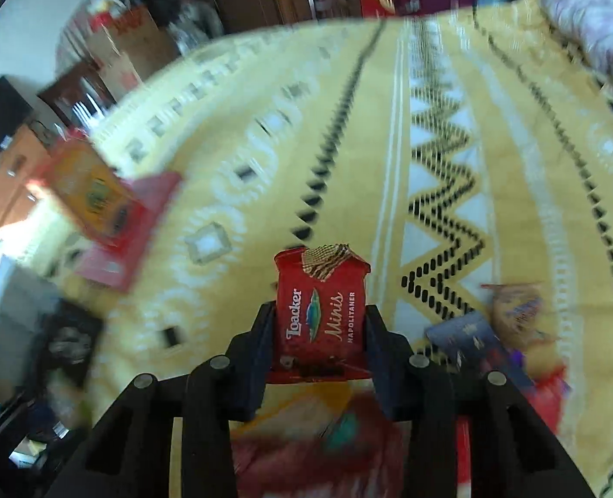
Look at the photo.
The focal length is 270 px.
Measured point to point, the blue packet at x=471, y=338 and the red wafer pack at x=322, y=308 are 12 centimeters apart.
The spot at x=312, y=115 and the spot at x=361, y=314 are 31 centimeters apart.
Comparing how far the spot at x=170, y=387 and the red wafer pack at x=322, y=308 are from the camera, the farther is the red wafer pack at x=322, y=308.
In terms of distance to the camera, between the spot at x=279, y=304 and the spot at x=305, y=110 the larger belongs to the spot at x=305, y=110.
In camera coordinates, the spot at x=312, y=115 has a depth of 33 centimeters.
The spot at x=218, y=323 and the spot at x=279, y=304 are 12 centimeters apart.
Seen from the camera, the spot at x=218, y=323 lies at a depth of 21 centimeters.
